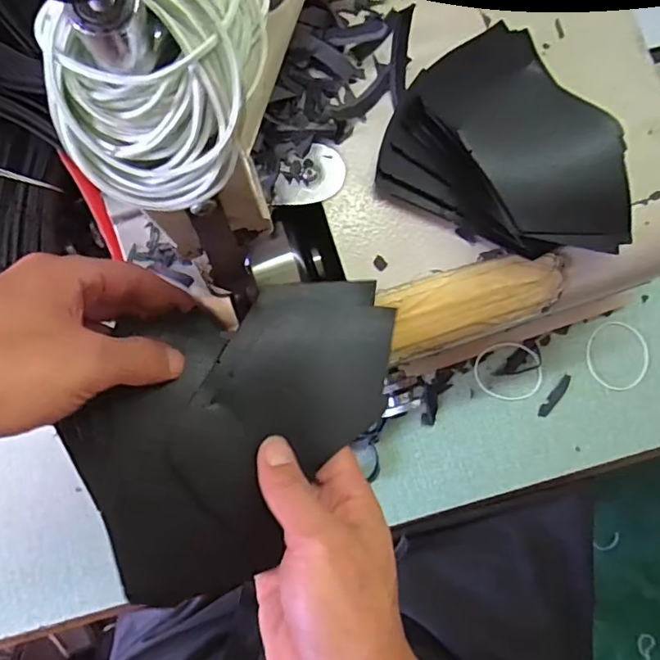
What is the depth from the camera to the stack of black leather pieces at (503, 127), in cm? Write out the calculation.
Opposite edges: (381, 144), (625, 143)
True size across the view ≈ 13.9 cm
Size in pixels = sqrt((625 - 381)^2 + (144 - 143)^2) = 244 px
Focal length ≈ 540 px
Depth = focal length * true size / size in pixels = 540 * 13.9 / 244 = 30.8 cm
